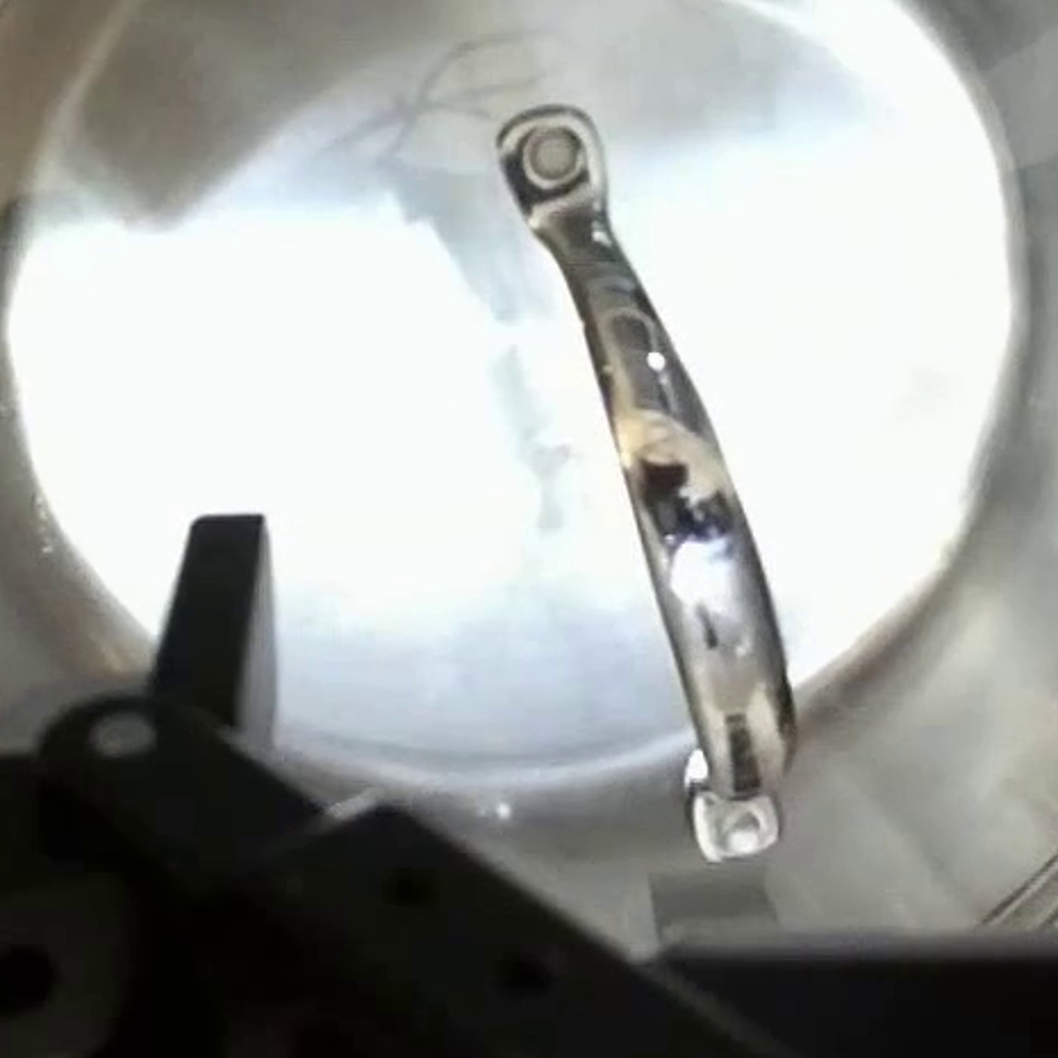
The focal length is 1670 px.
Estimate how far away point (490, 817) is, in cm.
39.6
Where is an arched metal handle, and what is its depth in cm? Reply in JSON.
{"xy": [672, 485], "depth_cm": 20.6}
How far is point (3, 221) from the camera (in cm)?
35.7
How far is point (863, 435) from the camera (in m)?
0.385
